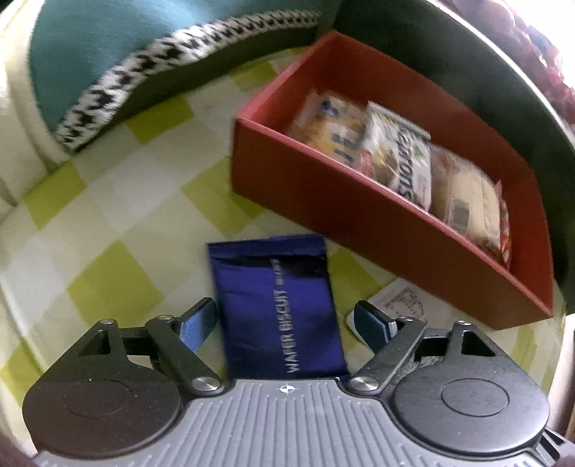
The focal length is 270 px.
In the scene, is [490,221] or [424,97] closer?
[490,221]

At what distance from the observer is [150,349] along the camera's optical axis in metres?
0.087

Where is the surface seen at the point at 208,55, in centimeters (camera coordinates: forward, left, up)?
(17.9, 6.6, 15.7)

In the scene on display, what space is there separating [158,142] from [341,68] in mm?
196

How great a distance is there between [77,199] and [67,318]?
88 mm

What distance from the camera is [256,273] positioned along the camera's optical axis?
159 millimetres

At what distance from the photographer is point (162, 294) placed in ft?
0.503

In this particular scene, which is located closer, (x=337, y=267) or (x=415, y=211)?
(x=415, y=211)

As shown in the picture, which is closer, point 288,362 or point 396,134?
point 288,362

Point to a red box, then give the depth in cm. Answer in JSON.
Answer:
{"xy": [323, 201], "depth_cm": 15.6}

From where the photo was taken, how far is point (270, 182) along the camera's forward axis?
16.2 cm

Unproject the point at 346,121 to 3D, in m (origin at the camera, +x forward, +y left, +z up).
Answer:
(0.181, -0.044, 0.088)

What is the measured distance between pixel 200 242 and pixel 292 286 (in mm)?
66

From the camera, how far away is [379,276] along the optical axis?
0.623 feet

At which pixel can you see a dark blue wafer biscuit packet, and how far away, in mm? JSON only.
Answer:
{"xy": [277, 305], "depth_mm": 155}

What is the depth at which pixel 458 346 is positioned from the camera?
2.85 inches

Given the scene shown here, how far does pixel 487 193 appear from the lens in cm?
17.0

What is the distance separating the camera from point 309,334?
153 millimetres

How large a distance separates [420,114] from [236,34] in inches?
7.97
